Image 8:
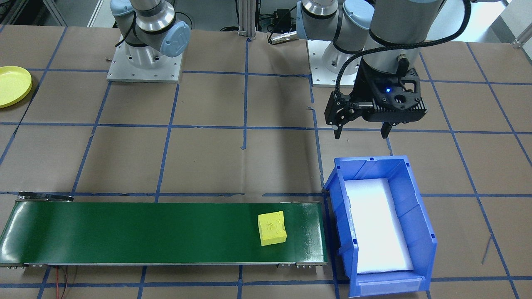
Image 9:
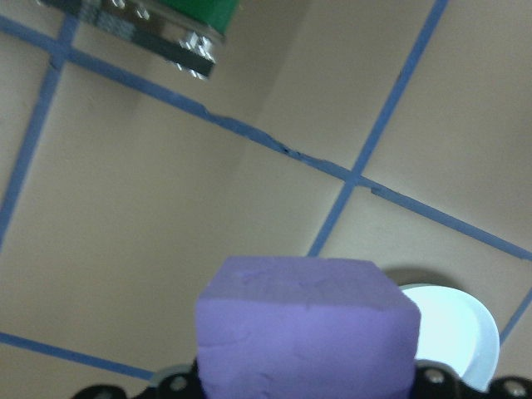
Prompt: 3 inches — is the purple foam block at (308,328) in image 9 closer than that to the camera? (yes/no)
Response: No.

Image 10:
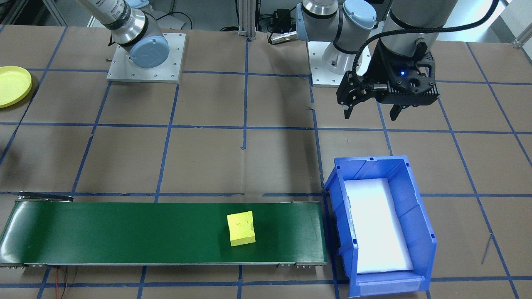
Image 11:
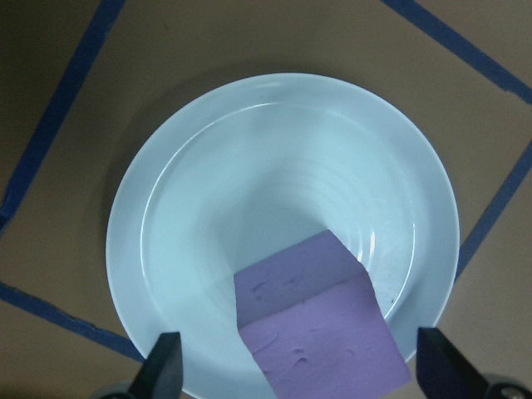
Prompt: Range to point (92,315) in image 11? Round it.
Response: 8 inches.

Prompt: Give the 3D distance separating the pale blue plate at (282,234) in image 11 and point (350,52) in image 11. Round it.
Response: They're about 4 inches apart.

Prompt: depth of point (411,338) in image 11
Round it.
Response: The camera is 9 inches from point (411,338) in image 11.

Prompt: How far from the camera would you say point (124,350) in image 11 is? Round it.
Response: It's roughly 9 inches from the lens.

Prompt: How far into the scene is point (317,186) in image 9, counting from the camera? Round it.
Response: Roughly 13 inches from the viewpoint.

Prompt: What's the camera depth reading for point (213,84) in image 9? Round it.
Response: Roughly 11 inches from the viewpoint.

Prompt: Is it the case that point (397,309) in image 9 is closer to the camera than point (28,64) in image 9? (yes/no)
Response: Yes.

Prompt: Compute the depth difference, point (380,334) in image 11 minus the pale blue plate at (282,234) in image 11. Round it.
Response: Estimated -2 inches.

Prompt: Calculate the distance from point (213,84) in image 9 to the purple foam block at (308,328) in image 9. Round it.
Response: I'd say 9 inches.

